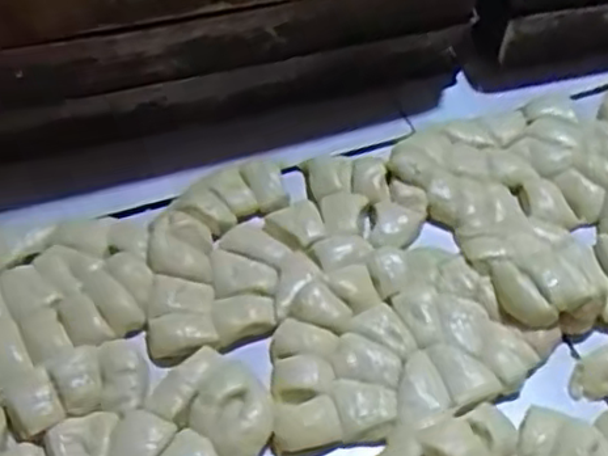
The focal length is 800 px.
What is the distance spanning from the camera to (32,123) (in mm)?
603

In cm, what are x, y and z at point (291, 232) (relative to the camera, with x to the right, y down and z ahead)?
(-0.9, 0.3, 58.5)

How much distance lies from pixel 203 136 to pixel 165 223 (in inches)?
5.03

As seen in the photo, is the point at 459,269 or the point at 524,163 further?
the point at 524,163

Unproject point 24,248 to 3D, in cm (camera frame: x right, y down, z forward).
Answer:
(-20.3, 1.5, 58.2)

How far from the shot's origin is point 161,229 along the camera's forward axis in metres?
0.580

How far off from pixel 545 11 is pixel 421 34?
11.3 centimetres

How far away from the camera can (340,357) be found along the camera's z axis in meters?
0.525

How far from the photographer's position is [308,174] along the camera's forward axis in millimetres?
641

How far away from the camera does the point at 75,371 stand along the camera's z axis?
0.510 meters

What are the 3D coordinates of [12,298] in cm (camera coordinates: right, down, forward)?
(-20.3, 4.9, 55.8)

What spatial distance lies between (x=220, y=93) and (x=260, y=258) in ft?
0.513

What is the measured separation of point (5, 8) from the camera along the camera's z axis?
20.38 inches

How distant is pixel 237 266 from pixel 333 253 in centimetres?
7.0

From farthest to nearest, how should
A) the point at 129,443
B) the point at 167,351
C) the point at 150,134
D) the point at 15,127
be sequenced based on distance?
the point at 150,134 > the point at 15,127 > the point at 167,351 > the point at 129,443

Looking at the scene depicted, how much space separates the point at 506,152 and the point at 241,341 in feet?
0.910

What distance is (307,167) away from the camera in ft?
2.120

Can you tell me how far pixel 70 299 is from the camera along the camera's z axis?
55.4cm

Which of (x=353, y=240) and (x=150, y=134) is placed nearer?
(x=353, y=240)

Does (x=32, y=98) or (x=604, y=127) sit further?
(x=604, y=127)

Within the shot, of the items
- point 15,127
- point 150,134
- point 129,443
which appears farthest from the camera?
point 150,134

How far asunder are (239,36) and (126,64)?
0.087 m

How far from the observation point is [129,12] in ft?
1.811
